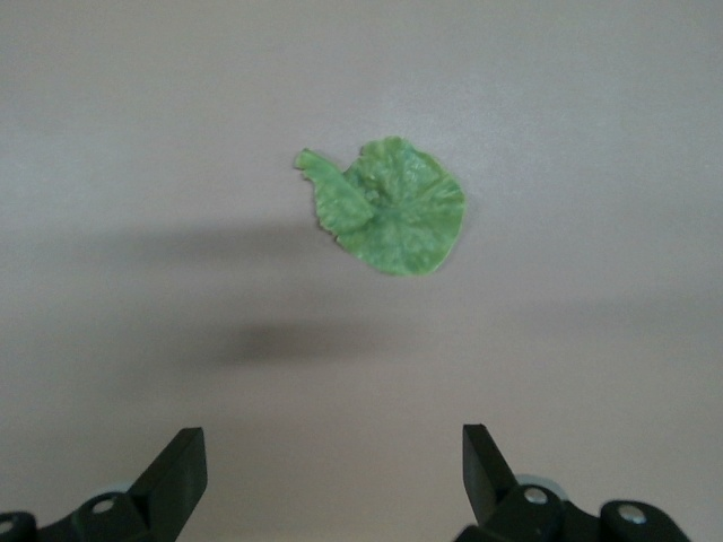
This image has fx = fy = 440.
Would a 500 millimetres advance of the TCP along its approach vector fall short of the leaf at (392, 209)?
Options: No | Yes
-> No
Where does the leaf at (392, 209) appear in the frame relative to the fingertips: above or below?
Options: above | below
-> above
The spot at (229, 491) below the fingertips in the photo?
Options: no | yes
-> yes
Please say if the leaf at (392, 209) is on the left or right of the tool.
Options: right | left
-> right
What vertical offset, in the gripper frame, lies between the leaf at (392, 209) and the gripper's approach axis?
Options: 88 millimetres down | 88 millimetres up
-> 88 millimetres up
